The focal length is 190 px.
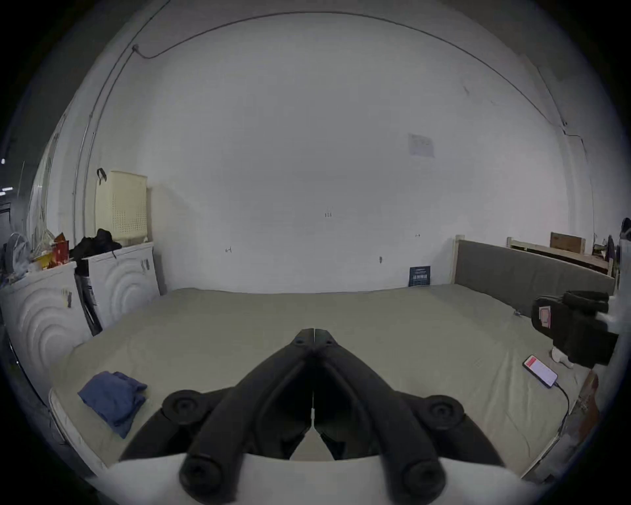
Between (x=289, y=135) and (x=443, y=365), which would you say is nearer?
(x=443, y=365)

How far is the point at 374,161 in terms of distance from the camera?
1048 millimetres

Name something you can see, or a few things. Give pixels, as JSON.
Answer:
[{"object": "short-sleeved shirt", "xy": [112, 397]}]

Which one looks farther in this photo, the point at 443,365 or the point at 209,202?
the point at 209,202

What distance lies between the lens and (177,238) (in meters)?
1.09

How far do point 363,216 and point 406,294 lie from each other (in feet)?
1.75

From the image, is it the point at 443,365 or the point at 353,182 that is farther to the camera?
the point at 353,182

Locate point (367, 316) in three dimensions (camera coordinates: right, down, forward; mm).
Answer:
(231, 283, 792)

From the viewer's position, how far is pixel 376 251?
3.728 ft

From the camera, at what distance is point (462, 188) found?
3.531ft

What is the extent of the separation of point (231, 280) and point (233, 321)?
0.46m

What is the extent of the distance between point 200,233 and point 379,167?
4.081 feet

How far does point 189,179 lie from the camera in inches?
40.63

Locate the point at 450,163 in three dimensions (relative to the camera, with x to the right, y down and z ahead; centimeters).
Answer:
(99.9, -66.7, 104.7)

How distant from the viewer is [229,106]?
3.124 feet

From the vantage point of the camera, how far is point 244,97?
37.15 inches

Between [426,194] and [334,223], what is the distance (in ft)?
2.20

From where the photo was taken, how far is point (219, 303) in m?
0.91
